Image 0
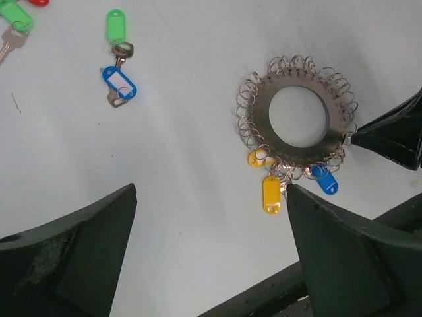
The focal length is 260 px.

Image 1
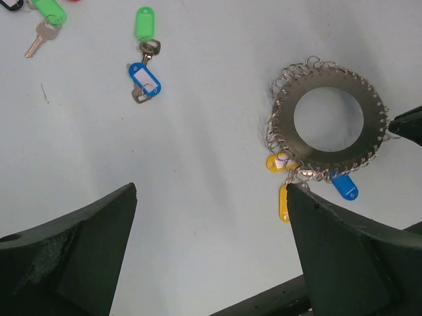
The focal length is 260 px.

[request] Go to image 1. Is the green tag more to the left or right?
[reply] left
